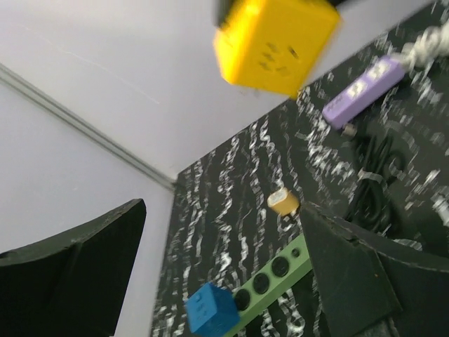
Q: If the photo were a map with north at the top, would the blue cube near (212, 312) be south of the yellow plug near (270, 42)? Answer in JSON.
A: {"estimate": "yes"}
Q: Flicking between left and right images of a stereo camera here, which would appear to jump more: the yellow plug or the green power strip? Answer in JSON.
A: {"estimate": "the yellow plug"}
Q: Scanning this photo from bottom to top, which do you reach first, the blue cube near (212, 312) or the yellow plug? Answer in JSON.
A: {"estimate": "the blue cube"}
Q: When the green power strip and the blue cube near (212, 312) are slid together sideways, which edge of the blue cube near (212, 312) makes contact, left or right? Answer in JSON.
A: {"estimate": "right"}
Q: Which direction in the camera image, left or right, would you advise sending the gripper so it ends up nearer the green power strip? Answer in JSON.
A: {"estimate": "right"}
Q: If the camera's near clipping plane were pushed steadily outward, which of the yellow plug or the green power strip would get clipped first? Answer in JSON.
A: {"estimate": "the yellow plug"}
